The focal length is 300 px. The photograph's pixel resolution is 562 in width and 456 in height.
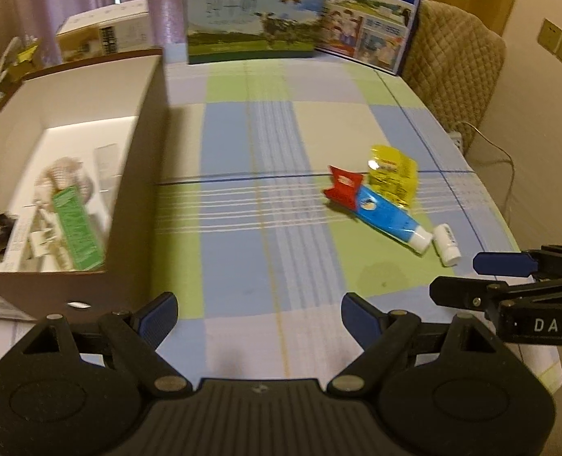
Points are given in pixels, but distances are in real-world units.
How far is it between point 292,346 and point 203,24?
0.556 m

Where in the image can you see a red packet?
[343,186]

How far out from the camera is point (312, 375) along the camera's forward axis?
250mm

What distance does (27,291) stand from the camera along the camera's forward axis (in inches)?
6.47

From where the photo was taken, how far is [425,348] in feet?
0.268

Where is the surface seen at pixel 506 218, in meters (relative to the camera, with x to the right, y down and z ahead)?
(0.765, -0.027, 0.811)

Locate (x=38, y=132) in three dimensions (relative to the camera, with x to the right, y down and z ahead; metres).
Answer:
(-0.404, -0.160, 0.366)

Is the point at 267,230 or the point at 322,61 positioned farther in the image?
the point at 322,61

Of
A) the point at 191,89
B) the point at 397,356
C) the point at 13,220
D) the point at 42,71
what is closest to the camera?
the point at 397,356

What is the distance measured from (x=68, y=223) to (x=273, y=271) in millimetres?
214

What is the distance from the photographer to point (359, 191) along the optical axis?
372 mm

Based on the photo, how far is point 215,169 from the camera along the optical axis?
379 mm

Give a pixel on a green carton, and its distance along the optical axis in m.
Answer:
(75, 230), 0.238 m

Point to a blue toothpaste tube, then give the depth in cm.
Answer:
(388, 217), 34.8 cm

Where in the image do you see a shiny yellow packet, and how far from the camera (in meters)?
(392,174), 0.379 meters

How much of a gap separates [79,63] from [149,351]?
44.7cm

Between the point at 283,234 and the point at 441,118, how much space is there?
802 millimetres

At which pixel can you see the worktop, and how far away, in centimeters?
(268,160), 39.9 centimeters

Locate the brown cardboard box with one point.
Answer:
(145, 160)

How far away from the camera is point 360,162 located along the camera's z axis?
1.376 ft

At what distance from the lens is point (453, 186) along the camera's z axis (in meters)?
0.421

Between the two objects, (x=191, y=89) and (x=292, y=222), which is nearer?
(x=292, y=222)

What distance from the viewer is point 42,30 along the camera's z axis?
92.4 centimetres
